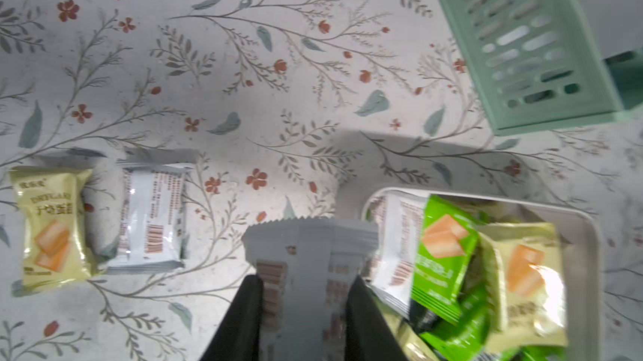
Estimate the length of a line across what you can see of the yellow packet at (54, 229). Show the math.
Actual size: about 7.8 cm
Edge pixels: (50, 168), (58, 286)
Size in the image = sqrt((58 - 50)^2 + (286 - 168)^2) = 118 px
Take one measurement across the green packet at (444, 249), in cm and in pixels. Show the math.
Actual size: about 7.8 cm
Edge pixels: (431, 310), (455, 206)
Size in the image = sqrt((455 - 431)^2 + (310 - 206)^2) = 107 px
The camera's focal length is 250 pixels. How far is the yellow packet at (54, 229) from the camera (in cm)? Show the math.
Distance from the camera = focal length * actual size / size in the image = 250 * 7.8 / 118 = 16.5 cm
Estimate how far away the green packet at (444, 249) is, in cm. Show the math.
Distance from the camera = focal length * actual size / size in the image = 250 * 7.8 / 107 = 18.2 cm
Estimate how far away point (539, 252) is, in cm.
16.6
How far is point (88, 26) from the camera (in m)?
0.20
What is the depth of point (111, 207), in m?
0.20
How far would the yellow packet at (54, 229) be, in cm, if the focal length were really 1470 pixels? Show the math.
Distance from the camera = focal length * actual size / size in the image = 1470 * 7.8 / 118 = 97.2 cm
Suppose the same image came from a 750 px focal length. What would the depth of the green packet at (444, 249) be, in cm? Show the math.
Distance from the camera = focal length * actual size / size in the image = 750 * 7.8 / 107 = 54.7 cm
